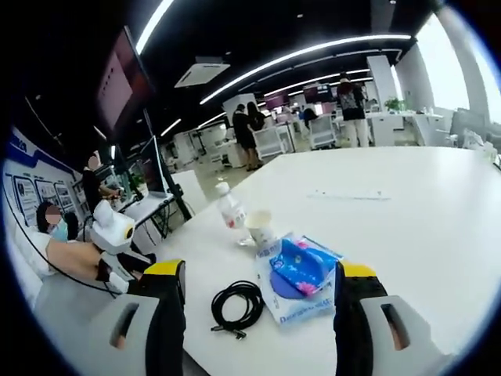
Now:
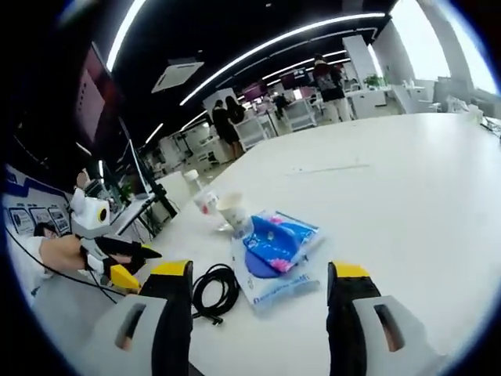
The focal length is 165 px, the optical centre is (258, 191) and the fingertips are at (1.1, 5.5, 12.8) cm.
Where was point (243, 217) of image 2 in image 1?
[269, 237]
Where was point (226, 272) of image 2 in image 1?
[251, 289]
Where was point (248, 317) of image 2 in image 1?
[272, 334]
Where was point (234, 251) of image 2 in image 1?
[259, 269]
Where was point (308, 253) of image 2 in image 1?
[330, 279]
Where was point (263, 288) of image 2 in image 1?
[289, 308]
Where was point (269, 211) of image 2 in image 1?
[296, 235]
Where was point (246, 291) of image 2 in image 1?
[273, 310]
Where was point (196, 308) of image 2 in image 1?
[216, 321]
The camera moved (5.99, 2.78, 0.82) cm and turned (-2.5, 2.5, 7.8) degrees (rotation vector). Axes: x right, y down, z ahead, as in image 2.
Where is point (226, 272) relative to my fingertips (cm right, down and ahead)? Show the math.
In image 1: (251, 289)
Lens distortion: too large to triangulate
Depth ≈ 28.9 cm
Right of the camera ≈ -6.1 cm
Down from the camera ≈ 15.9 cm
Offset = (right, down, depth) - fingertips = (-6.1, 15.9, 28.9) - (1.1, 5.5, 12.8) = (-7.2, 10.4, 16.1) cm
Is that point where the fingertips would close? no
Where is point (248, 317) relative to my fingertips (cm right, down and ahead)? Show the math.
In image 1: (272, 334)
Lens distortion: too large to triangulate
Depth ≈ 19.9 cm
Right of the camera ≈ -1.5 cm
Down from the camera ≈ 19.4 cm
Offset = (right, down, depth) - fingertips = (-1.5, 19.4, 19.9) - (1.1, 5.5, 12.8) = (-2.6, 13.9, 7.1) cm
Is that point where the fingertips would close? no
